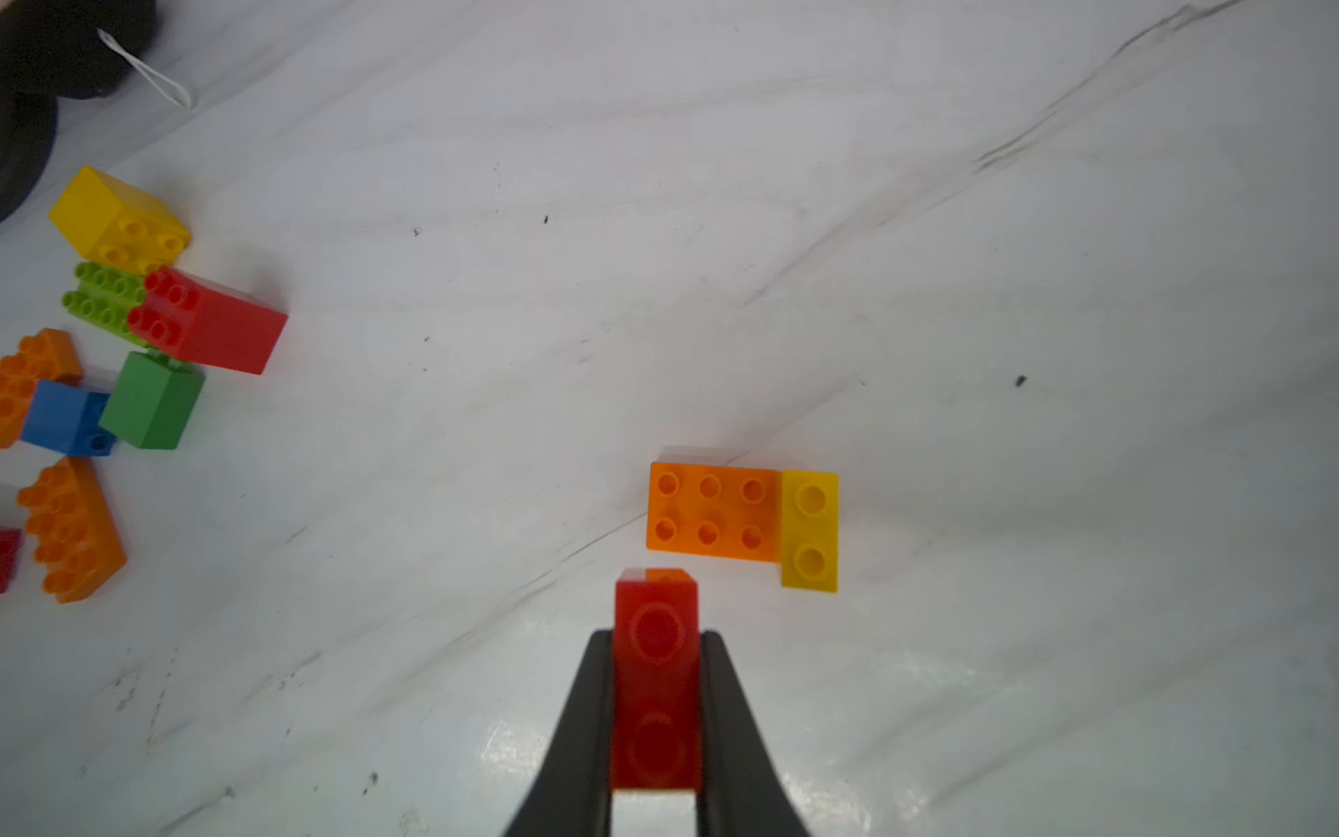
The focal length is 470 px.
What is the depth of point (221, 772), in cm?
21.1
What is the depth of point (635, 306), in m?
0.206
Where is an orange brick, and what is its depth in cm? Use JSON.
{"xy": [713, 507], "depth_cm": 17.6}
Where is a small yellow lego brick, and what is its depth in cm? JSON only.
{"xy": [806, 486], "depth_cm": 13.7}
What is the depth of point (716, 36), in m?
0.217
